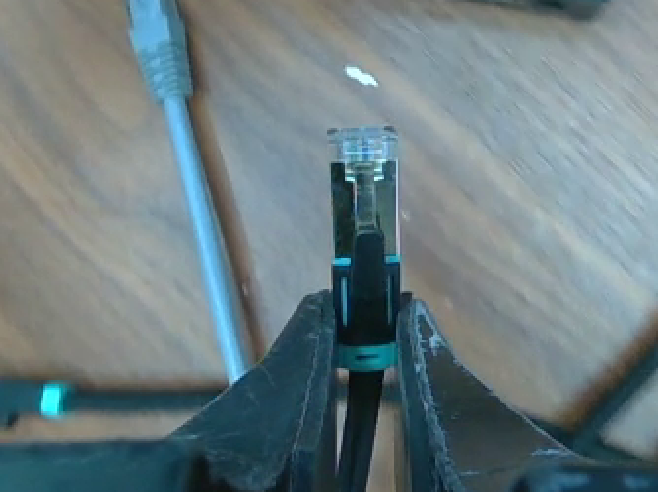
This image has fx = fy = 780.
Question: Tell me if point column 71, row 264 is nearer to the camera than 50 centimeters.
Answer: Yes

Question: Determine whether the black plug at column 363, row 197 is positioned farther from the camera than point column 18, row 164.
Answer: No

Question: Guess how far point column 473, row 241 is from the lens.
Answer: It's roughly 21.2 centimeters from the lens.

